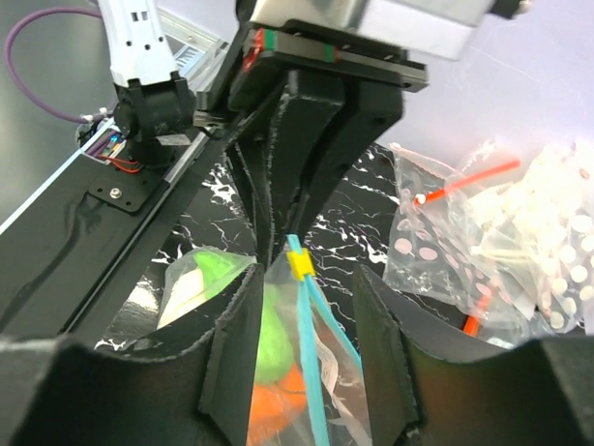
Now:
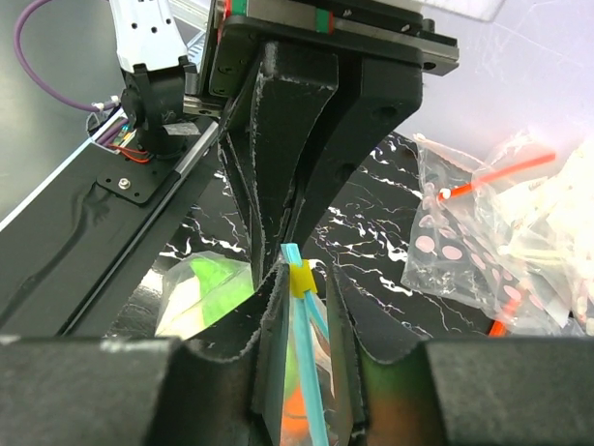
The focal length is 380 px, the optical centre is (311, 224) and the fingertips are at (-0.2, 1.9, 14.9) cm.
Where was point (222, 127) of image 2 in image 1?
[230, 137]
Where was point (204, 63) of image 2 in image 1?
[221, 83]
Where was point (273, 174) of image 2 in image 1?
[284, 174]
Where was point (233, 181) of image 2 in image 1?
[238, 184]
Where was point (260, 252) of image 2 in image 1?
[269, 243]
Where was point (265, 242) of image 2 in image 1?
[274, 233]
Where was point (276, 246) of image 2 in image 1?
[283, 236]
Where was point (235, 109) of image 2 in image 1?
[249, 122]
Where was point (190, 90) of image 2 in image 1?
[202, 106]
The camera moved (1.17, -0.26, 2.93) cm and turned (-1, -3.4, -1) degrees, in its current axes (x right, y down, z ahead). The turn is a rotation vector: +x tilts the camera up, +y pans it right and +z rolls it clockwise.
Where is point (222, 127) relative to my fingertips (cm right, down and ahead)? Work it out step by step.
Same point in image 1: (230, 137)
Lens distortion: small
Without the rotation = (230, 137) rotated by (1, 3.4, 1) degrees = (255, 130)
Shift in x = 255 - 222 = 33 px
Pixels from centre = 255 - 311 = -56 px
Depth = (focal length · move right - pixels from centre · move ahead) / shift = (380 · 1.17 - (-56) · 2.93) / 33 = (444.6 - (-164.08)) / 33 = 608.68 / 33 = 18.4 cm
Right of the camera = (x - centre x) · depth / focal length = (222 - 311) · 18.4 / 380 = -4.3 cm
Down from the camera = (y - centre y) · depth / focal length = (127 - 224) · 18.4 / 380 = -4.7 cm
Offset = (right, down, depth) - fingertips = (-4.3, -4.7, 18.4) - (-0.2, 1.9, 14.9) = (-4.1, -6.6, 3.5) cm
Is that point where the fingertips would close? no
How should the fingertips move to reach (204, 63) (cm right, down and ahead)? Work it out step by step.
Same point in image 1: (221, 83)
Lens distortion: small
Without the rotation = (221, 83) rotated by (1, 3.4, 1) degrees = (247, 76)
Shift in x = 247 - 204 = 43 px
Pixels from centre = 247 - 311 = -64 px
Depth = (focal length · move right - pixels from centre · move ahead) / shift = (380 · 1.17 - (-64) · 2.93) / 43 = (444.6 - (-187.52)) / 43 = 632.12 / 43 = 14.7 cm
Right of the camera = (x - centre x) · depth / focal length = (204 - 311) · 14.7 / 380 = -4.1 cm
Down from the camera = (y - centre y) · depth / focal length = (63 - 224) · 14.7 / 380 = -6.2 cm
Offset = (right, down, depth) - fingertips = (-4.1, -6.2, 14.7) - (-0.2, 1.9, 14.9) = (-3.9, -8.1, -0.2) cm
Is that point where the fingertips would close? no
